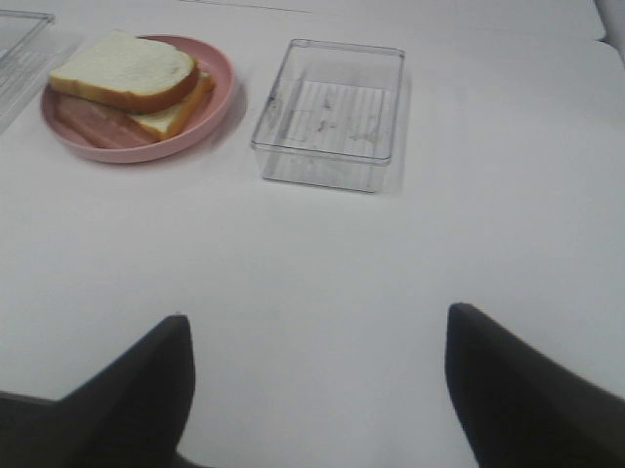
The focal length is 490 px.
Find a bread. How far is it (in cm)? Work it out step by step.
Position in the image: (127, 72)
Endpoints: (73, 57), (193, 89)
Size in the image = sqrt((193 - 73)^2 + (89 - 57)^2) = 124 px
Physical size ≈ 12.8 cm
Depth = focal length * physical size / size in the image = 490 * 12.8 / 124 = 50.6 cm
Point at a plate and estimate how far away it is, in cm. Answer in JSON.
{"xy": [213, 62], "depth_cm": 57.8}
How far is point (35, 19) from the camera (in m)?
0.67
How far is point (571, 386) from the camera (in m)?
0.08
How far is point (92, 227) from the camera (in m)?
0.44
